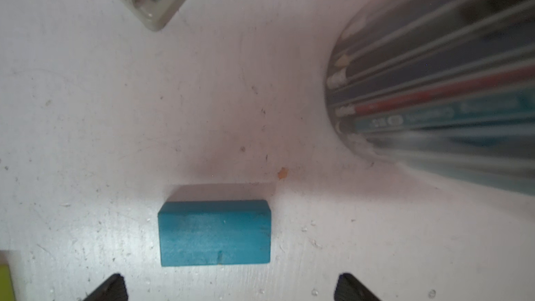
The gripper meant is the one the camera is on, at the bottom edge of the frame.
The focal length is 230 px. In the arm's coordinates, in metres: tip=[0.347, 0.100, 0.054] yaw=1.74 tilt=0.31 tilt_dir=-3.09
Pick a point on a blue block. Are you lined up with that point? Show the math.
Blue block: at (215, 233)
Where the gripper would land: (234, 246)
Gap right in the picture ≈ -0.011 m
Gap up in the picture ≈ 0.007 m
Picture right, in the arm's axes = (cos(yaw), sin(yaw)) = (cos(1.74), sin(1.74)) = (-0.168, 0.986)
Picture up, in the arm's axes = (-sin(yaw), cos(yaw)) = (-0.986, -0.168)
Move = gap right × picture right + gap up × picture up = -0.011 × (-0.168, 0.986) + 0.007 × (-0.986, -0.168) = (-0.005, -0.012) m
Target = tip + move = (0.347, 0.100) + (-0.005, -0.012) = (0.342, 0.088) m
Distance to move = √((-0.005)² + (-0.012)²) = 0.013 m
Lined up (within 0.02 m)? 0.013 < 0.02, so yes
